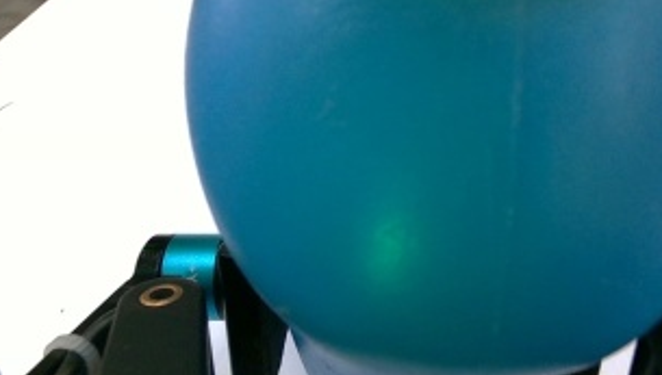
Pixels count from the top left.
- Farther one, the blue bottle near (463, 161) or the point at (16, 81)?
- the point at (16, 81)
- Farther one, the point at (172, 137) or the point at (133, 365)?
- the point at (172, 137)
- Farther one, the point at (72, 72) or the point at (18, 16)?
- the point at (18, 16)
